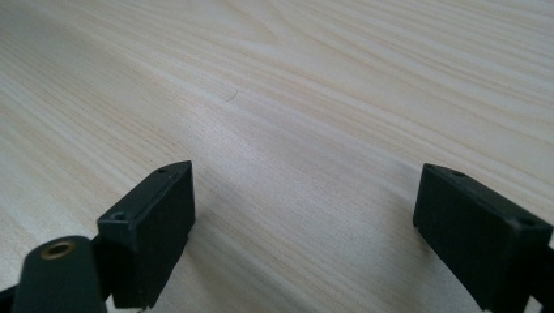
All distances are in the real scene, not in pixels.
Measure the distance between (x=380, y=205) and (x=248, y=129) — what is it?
0.201 feet

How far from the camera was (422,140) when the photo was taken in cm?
12.0

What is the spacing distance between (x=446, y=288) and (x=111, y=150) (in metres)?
0.14

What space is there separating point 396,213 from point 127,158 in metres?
0.11

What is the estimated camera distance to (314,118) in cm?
12.5

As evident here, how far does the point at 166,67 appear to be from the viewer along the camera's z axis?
0.461 ft

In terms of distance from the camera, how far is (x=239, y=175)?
0.368 ft

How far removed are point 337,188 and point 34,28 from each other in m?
0.18

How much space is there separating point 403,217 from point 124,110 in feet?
0.41

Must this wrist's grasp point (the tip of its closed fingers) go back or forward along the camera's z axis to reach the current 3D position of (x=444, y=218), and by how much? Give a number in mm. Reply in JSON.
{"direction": "back", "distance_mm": 37}

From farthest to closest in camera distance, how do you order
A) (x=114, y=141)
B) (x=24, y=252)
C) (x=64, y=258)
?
(x=114, y=141) → (x=24, y=252) → (x=64, y=258)

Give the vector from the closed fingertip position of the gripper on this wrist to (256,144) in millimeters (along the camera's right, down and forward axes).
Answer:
(-17, -12, 7)

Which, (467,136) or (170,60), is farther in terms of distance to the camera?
(170,60)

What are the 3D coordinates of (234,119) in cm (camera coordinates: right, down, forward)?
(-1.8, -1.6, 12.5)

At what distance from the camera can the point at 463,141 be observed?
12.0 cm

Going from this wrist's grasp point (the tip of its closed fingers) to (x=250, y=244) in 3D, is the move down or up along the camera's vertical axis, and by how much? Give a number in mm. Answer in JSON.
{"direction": "down", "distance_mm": 24}

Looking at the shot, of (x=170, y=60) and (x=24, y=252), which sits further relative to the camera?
(x=170, y=60)

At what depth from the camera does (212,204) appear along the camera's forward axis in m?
0.11

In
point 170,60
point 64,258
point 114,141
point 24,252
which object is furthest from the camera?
point 170,60

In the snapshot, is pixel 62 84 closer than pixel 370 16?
Yes

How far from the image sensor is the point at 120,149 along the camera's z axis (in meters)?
0.12

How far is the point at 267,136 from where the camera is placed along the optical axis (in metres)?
0.12

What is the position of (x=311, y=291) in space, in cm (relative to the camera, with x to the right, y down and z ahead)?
(1.1, 4.4, 9.2)

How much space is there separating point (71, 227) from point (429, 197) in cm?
12.1

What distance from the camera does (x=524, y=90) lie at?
5.24 inches

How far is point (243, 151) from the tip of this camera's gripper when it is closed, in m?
0.02

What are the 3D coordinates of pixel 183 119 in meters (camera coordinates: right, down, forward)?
(-0.041, -0.016, 0.125)
